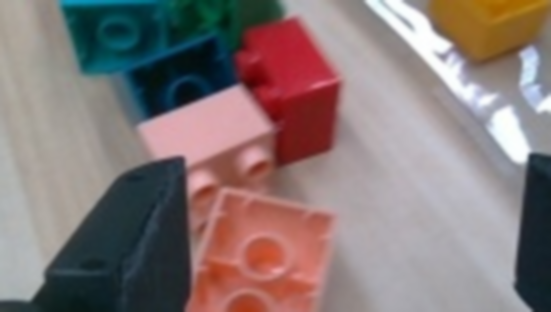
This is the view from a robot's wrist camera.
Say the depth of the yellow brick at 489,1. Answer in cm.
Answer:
22.0 centimetres
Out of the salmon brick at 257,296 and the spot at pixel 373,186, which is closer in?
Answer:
The salmon brick at 257,296
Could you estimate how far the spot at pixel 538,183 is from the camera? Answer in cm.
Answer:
9.3 centimetres
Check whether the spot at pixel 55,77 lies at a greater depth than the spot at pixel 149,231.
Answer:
Yes
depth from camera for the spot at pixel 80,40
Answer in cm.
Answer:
21.1 centimetres
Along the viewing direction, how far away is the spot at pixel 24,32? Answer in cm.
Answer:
23.2 centimetres
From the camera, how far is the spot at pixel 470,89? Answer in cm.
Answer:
22.0 centimetres
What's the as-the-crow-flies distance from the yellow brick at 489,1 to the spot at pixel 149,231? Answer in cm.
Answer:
18.1 centimetres
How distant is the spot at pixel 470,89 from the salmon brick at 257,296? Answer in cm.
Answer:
11.9 centimetres
